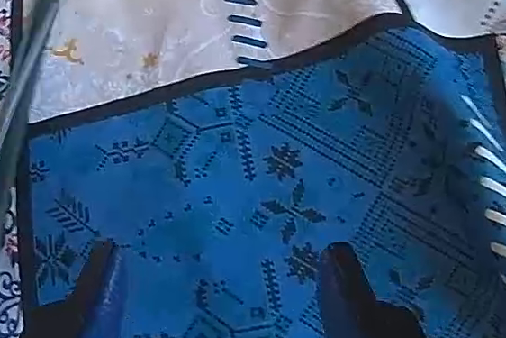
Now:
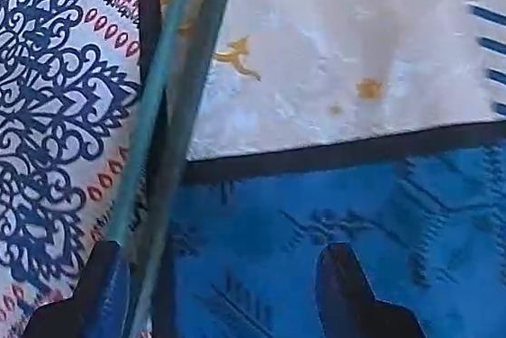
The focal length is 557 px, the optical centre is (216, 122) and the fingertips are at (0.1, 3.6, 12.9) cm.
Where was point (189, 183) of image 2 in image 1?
[38, 135]
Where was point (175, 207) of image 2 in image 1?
[28, 151]
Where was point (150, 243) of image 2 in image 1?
[10, 175]
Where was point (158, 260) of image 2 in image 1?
[16, 185]
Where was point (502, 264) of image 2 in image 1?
[244, 163]
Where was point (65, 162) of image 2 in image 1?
out of view
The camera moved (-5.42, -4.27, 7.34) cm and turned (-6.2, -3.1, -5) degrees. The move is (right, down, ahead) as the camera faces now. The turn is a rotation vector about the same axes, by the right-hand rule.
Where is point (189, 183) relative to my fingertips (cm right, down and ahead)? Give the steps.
Match in image 1: (38, 135)
Lens distortion: small
With the camera's turn undone = (38, 135) rotated by (6.2, 3.1, 5) degrees = (72, 61)
Parallax in y = 61 − 183 = -122 px
Pixels from centre = 61 − 122 = -61 px
Depth = (focal length × move down − pixels from centre × move ahead) ÷ parallax = (557 × (-4.27) − (-61) × 7.34) ÷ (-122) = (-2378.39 − (-447.74)) ÷ (-122) = -1930.65 ÷ (-122) = 15.8 cm
Right of the camera = (x − centre x) × depth ÷ focal length = (189 − 216) × 15.8 ÷ 557 = -0.8 cm
Down from the camera = (y − centre y) × depth ÷ focal length = (183 − 122) × 15.8 ÷ 557 = 1.7 cm
From the fingertips = (right, down, depth) − fingertips = (-0.8, 1.7, 15.8) − (0.1, 3.6, 12.9) = (-0.9, -1.9, 2.9) cm
Between the fingers? no
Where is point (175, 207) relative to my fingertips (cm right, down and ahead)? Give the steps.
Match in image 1: (28, 151)
Lens distortion: small
With the camera's turn undone = (28, 151) rotated by (6.2, 3.1, 5) degrees = (62, 76)
Parallax in y = 76 − 207 = -131 px
Pixels from centre = 76 − 122 = -46 px
Depth = (focal length × move down − pixels from centre × move ahead) ÷ parallax = (557 × (-4.27) − (-46) × 7.34) ÷ (-131) = (-2378.39 − (-337.64)) ÷ (-131) = -2040.75 ÷ (-131) = 15.6 cm
Right of the camera = (x − centre x) × depth ÷ focal length = (175 − 216) × 15.6 ÷ 557 = -1.1 cm
Down from the camera = (y − centre y) × depth ÷ focal length = (207 − 122) × 15.6 ÷ 557 = 2.4 cm
From the fingertips = (right, down, depth) − fingertips = (-1.1, 2.4, 15.6) − (0.1, 3.6, 12.9) = (-1.2, -1.2, 2.7) cm
Between the fingers? no
